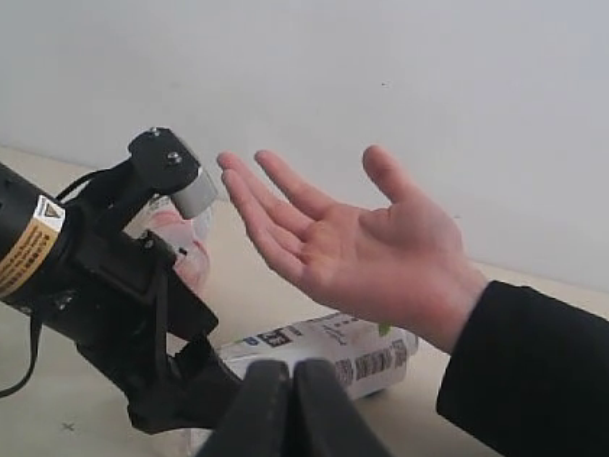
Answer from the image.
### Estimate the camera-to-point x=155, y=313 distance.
Around 13.5 inches

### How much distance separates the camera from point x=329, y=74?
Around 27.3 inches

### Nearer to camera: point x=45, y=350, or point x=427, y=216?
Point x=427, y=216

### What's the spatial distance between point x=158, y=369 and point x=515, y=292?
Around 7.2 inches

